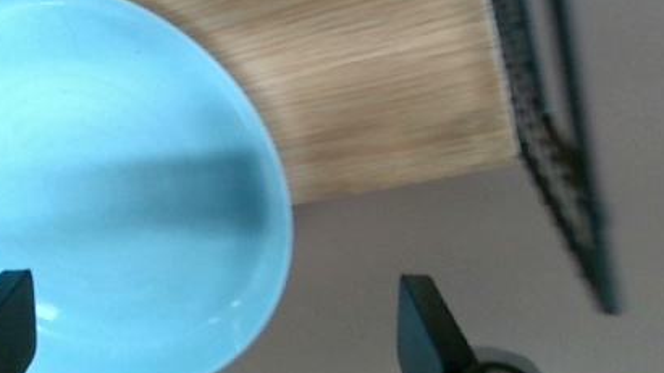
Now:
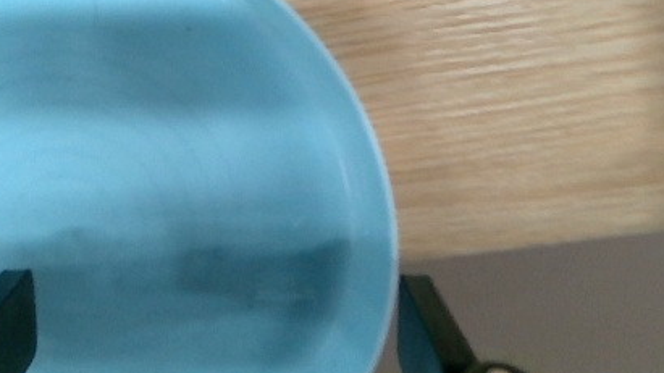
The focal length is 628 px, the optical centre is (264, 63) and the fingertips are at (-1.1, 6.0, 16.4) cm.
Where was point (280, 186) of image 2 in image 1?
[207, 141]
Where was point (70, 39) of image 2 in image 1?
[61, 67]
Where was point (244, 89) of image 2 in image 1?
[180, 90]
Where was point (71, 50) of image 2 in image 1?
[64, 74]
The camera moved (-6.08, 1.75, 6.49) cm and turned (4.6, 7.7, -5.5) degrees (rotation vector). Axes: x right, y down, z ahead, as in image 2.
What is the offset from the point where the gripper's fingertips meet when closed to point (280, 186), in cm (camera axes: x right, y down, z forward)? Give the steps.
Same point in image 1: (207, 141)
Lens distortion: small
With the camera's turn undone = (207, 141) rotated by (-4.6, -7.7, 5.5) degrees = (109, 185)
Disparity in x = 109 - 280 = -171 px
Pixels from centre = 109 - 264 = -155 px
Depth = (focal length * move right - pixels from centre * move ahead) / disparity = (628 * (-6.08) - (-155) * 6.49) / (-171) = (-3818.24 - (-1005.95)) / (-171) = -2812.29 / (-171) = 16.4 cm
Right of the camera = (x - centre x) * depth / focal length = (280 - 264) * 16.4 / 628 = 0.4 cm
Down from the camera = (y - centre y) * depth / focal length = (186 - 63) * 16.4 / 628 = 3.2 cm
From the fingertips = (right, down, depth) - fingertips = (0.4, 3.2, 16.4) - (-1.1, 6.0, 16.4) = (1.5, -2.8, 0.0) cm
Between the fingers? no
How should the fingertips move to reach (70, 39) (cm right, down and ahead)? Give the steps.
Same point in image 1: (61, 67)
Lens distortion: small
With the camera's turn undone = (61, 67) rotated by (-4.6, -7.7, 5.5) degrees = (-40, 94)
Disparity in x = -40 - 70 = -110 px
Pixels from centre = -40 - 264 = -304 px
Depth = (focal length * move right - pixels from centre * move ahead) / disparity = (628 * (-6.08) - (-304) * 6.49) / (-110) = (-3818.24 - (-1972.96)) / (-110) = -1845.28 / (-110) = 16.8 cm
Right of the camera = (x - centre x) * depth / focal length = (70 - 264) * 16.8 / 628 = -5.2 cm
Down from the camera = (y - centre y) * depth / focal length = (39 - 63) * 16.8 / 628 = -0.6 cm
From the fingertips = (right, down, depth) - fingertips = (-5.2, -0.6, 16.8) - (-1.1, 6.0, 16.4) = (-4.1, -6.6, 0.4) cm
Between the fingers? no
